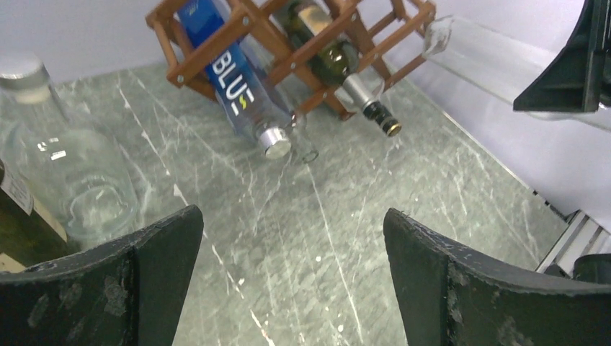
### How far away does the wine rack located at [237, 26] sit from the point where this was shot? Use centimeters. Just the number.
35.2

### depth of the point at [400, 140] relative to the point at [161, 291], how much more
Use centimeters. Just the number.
53.3

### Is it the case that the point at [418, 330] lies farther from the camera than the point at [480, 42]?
No

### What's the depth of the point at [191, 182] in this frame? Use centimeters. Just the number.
47.1

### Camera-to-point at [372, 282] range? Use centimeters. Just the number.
44.7

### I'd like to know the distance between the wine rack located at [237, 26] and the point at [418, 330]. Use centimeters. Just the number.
35.2

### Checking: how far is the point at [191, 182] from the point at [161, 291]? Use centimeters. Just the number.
38.8

